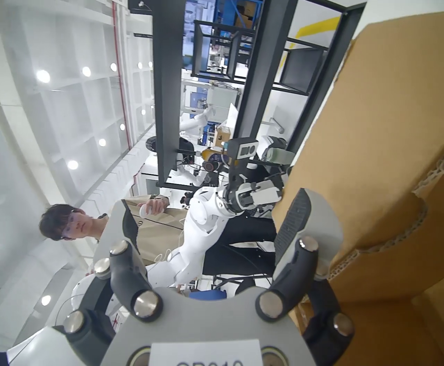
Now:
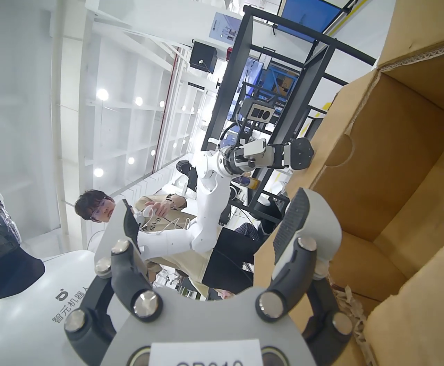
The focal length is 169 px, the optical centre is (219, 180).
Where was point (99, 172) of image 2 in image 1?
[73, 164]
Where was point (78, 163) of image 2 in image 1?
[45, 162]
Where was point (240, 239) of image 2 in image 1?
[233, 221]
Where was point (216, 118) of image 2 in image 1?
[164, 92]
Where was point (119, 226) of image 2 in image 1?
on the gripper
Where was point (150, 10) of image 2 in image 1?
out of view
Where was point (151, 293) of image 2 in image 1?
on the gripper
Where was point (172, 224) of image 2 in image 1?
[156, 223]
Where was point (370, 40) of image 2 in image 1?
out of view
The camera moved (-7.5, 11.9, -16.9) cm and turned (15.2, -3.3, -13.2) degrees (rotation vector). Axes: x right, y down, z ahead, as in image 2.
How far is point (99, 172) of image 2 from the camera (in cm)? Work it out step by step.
In image 1: (73, 164)
Lens distortion: too large to triangulate
Estimated depth ≈ 440.6 cm
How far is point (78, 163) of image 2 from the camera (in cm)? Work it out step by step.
In image 1: (45, 162)
Lens distortion: too large to triangulate
Estimated depth ≈ 363.2 cm
